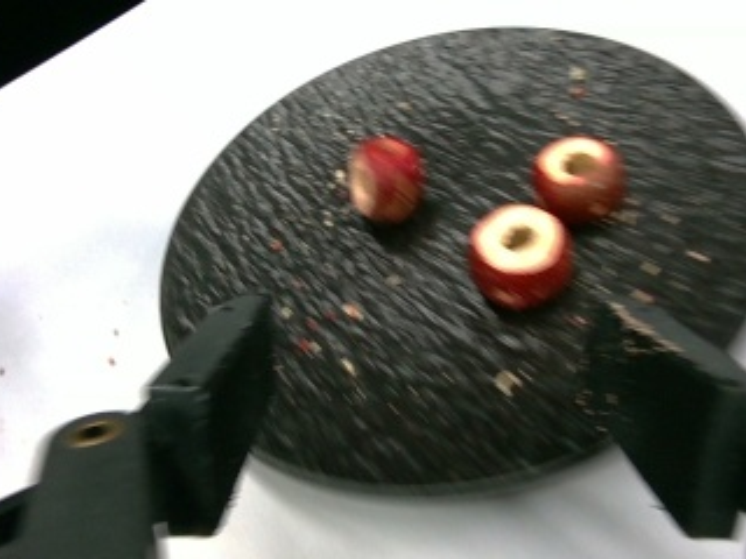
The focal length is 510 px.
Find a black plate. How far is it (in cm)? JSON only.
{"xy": [397, 418], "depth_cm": 14.3}
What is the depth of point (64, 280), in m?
0.25
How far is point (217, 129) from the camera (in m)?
0.29
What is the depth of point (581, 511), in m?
0.13
